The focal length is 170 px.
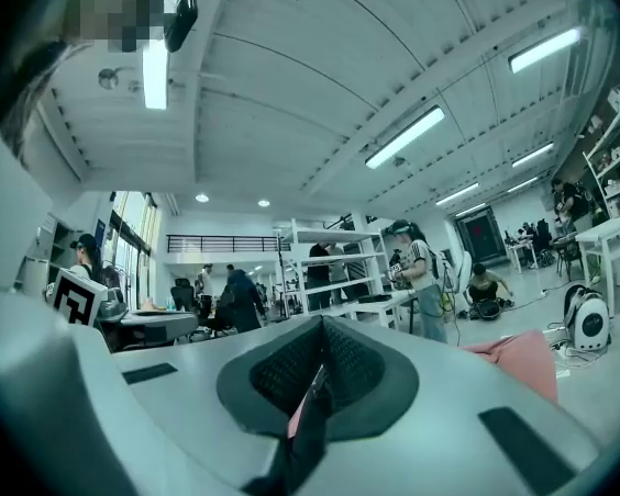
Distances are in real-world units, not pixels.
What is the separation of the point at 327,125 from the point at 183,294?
152.77 inches

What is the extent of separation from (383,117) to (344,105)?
1.631 ft

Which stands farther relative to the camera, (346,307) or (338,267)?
(338,267)

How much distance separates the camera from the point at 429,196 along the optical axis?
160.54 inches

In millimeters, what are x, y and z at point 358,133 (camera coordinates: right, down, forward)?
(638, -1551, 1885)

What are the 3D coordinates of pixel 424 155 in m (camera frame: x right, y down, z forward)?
(2.099, -1.710, 2.375)

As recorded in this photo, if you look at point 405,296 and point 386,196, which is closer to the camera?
point 405,296

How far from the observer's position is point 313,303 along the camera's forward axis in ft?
10.65

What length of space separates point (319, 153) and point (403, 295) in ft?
7.56

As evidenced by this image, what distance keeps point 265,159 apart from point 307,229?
1.24 meters

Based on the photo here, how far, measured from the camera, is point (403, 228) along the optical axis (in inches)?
60.76

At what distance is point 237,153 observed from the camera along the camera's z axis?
2.05m

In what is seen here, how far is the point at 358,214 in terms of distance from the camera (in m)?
3.90

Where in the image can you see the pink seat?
(523, 360)

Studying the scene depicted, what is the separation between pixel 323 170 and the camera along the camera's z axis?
2619mm

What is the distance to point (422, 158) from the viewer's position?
247.1cm

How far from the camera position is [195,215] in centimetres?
734.8

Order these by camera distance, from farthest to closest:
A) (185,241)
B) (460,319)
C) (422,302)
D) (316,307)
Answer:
(185,241) > (316,307) > (460,319) > (422,302)
